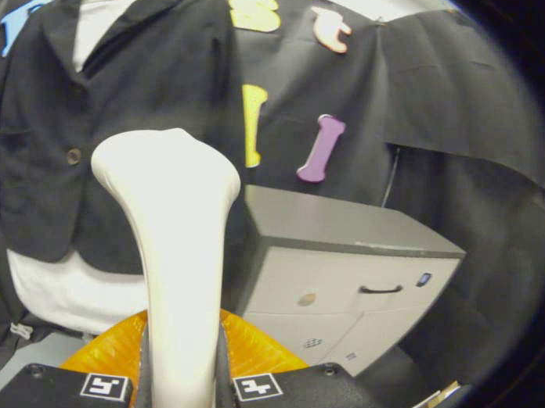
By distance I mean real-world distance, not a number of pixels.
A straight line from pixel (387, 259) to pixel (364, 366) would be twenty-one inches long.
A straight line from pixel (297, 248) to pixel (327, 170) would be twenty-eight inches long.
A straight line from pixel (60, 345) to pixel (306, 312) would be fifty-one inches long.
